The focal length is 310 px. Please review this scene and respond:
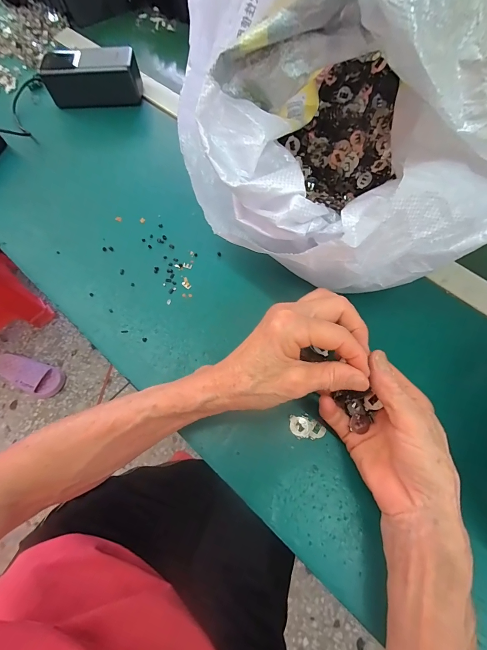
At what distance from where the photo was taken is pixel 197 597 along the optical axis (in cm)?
35.4

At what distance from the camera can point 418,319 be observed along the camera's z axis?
1.098 ft

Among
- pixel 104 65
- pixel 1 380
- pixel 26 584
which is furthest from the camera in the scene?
pixel 1 380

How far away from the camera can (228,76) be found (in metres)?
0.245

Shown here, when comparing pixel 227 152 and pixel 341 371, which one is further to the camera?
pixel 227 152

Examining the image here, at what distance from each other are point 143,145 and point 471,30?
1.298ft

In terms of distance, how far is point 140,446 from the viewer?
26.0cm

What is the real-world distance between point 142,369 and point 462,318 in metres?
0.337

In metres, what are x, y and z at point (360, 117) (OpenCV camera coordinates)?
(0.138, -0.244, 0.362)

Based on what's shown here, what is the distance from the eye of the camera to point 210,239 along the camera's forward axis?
36.5 centimetres

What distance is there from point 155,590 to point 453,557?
28.4 cm

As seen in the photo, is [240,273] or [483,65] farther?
[240,273]

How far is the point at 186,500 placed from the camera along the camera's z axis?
0.428 metres

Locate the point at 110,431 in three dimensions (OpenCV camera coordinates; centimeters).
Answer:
(-10.7, 8.6, 24.8)

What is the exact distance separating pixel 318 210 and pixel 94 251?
0.262 metres

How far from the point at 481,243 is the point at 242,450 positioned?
259 millimetres

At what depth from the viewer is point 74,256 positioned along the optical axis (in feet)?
1.180

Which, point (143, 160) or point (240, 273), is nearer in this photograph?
point (240, 273)

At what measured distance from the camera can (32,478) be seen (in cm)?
24.6

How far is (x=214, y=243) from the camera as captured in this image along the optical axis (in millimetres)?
364

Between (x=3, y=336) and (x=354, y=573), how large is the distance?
132.8cm

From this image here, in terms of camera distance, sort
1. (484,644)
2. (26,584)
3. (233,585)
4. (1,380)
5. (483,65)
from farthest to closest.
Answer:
1. (1,380)
2. (233,585)
3. (26,584)
4. (484,644)
5. (483,65)

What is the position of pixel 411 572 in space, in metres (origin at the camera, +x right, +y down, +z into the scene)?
(0.111, 0.163, 0.203)
